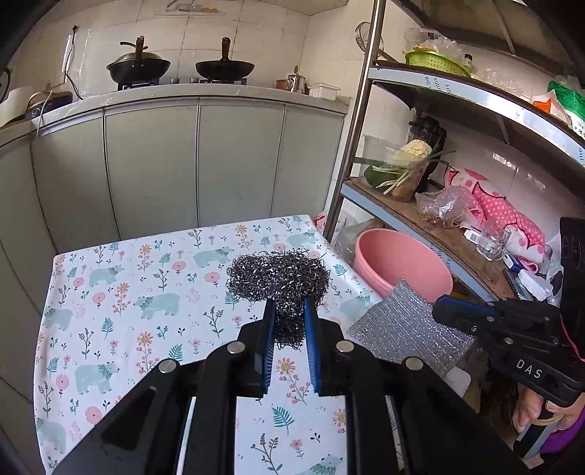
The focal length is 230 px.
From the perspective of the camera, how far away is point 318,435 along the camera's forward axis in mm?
155

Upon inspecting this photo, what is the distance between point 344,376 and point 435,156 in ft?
2.234

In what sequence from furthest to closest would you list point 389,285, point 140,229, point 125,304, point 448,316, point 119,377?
point 140,229 > point 389,285 > point 125,304 > point 119,377 > point 448,316

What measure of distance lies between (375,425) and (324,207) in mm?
1433

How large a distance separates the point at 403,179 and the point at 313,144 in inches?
26.43

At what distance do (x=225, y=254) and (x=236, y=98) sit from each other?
76.2 cm

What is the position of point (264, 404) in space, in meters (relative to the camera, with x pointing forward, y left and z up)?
(0.178, 0.025, -0.150)

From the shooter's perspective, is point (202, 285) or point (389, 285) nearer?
point (202, 285)

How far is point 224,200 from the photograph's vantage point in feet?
3.376

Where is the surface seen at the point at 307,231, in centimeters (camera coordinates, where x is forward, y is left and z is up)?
(43.7, -3.3, 3.3)

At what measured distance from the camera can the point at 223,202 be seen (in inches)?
40.74

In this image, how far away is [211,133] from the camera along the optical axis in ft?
2.650

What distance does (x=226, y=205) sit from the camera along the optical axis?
1053mm

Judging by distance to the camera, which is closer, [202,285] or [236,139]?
[202,285]

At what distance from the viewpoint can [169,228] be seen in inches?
37.26

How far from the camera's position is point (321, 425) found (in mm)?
164

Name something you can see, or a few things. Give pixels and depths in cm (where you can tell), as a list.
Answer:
- pink bin (399, 267): 52.3 cm
- silver scrub cloth (406, 329)
- dark steel-wool ball (279, 278): 12.5 cm
- table (121, 311): 22.1 cm

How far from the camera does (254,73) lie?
116.0 centimetres
